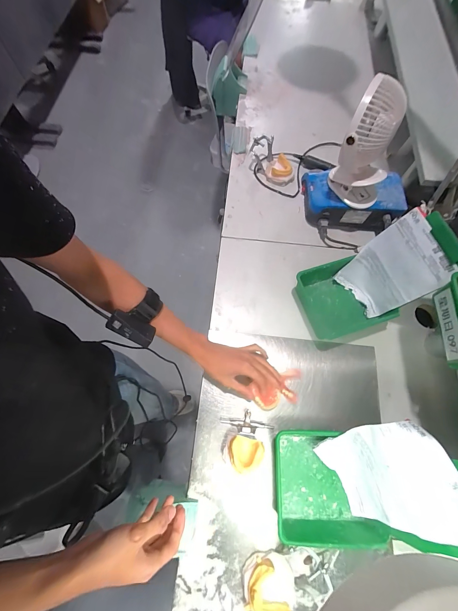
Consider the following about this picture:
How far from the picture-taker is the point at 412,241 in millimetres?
476

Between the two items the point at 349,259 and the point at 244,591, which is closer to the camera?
the point at 244,591

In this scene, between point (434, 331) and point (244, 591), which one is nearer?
point (244, 591)

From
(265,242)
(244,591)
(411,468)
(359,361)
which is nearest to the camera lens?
(411,468)

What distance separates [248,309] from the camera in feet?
1.926

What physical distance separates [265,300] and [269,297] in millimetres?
10

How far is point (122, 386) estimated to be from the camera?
505 mm

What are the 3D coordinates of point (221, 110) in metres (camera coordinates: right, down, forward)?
(-0.027, -0.684, 0.904)

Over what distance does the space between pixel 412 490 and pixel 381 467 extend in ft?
0.141

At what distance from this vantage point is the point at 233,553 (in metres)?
0.434

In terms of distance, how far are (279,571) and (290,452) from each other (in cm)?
17.3

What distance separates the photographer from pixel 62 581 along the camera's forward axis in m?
0.265

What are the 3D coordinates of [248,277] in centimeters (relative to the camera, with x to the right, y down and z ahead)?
(4.7, -6.7, 61.9)

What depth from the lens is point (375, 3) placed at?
1.059 m

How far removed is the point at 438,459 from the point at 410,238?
360 millimetres

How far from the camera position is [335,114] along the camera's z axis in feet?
2.489

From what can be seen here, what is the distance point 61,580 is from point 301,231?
2.322ft

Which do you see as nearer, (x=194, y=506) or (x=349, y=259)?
(x=194, y=506)

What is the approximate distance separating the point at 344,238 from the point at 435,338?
0.309 meters

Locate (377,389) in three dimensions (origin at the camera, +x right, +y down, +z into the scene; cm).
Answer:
(31.4, 17.7, 54.4)

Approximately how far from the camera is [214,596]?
1.361 ft

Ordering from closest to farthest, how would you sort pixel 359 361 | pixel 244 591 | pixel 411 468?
pixel 411 468, pixel 244 591, pixel 359 361

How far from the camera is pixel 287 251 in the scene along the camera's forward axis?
634 mm
